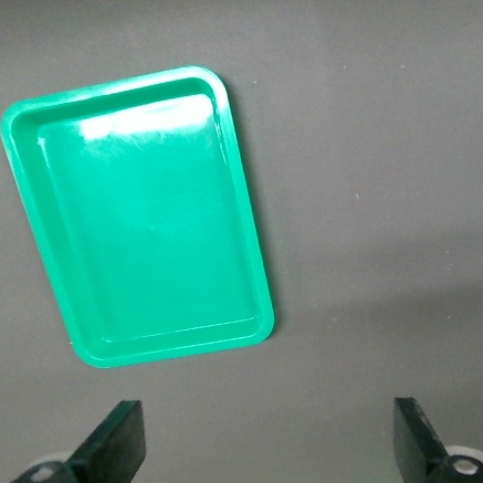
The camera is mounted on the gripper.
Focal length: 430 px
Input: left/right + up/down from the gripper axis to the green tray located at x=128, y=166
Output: Left by 19.3cm, then up by 15.0cm.
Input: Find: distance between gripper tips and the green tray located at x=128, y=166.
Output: Approx. 43.8cm.
